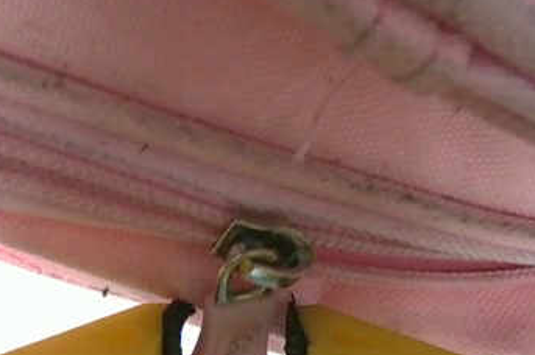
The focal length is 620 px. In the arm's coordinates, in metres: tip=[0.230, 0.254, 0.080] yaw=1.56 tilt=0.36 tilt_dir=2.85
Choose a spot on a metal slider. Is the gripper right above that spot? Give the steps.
Metal slider: at (258, 254)
Spot straight below the gripper: (235, 335)
Gap right in the picture ≈ 0.000 m
Gap up in the picture ≈ 0.020 m
Picture right, in the arm's axes = (cos(yaw), sin(yaw)) = (cos(1.56), sin(1.56)) = (0.011, 1.000)
Picture up, in the arm's axes = (-sin(yaw), cos(yaw)) = (-1.000, 0.011)
Move = gap right * picture right + gap up * picture up = 0.000 * (0.011, 1.000) + 0.020 * (-1.000, 0.011) = (-0.020, 0.000) m
Goal = tip + move = (0.230, 0.254) + (-0.020, 0.000) = (0.210, 0.254) m
Length of the move = sqrt((-0.020)^2 + 0.000^2) = 0.02000 m
Lined up (within 0.02 m)? 0.02000 >= 0.02, so no
